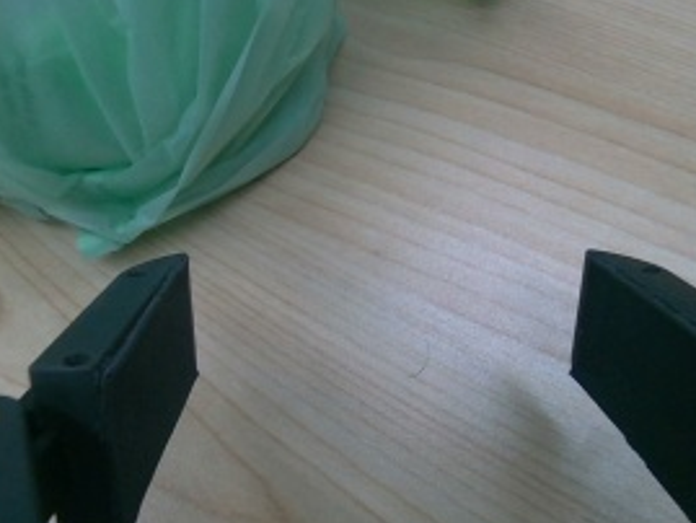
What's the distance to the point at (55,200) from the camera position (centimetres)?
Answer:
11.6
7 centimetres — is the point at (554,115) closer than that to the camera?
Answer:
no
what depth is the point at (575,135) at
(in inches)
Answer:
6.0
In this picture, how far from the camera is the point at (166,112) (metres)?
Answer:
0.106
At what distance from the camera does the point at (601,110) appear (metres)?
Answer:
0.156
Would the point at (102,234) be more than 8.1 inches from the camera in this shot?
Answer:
no
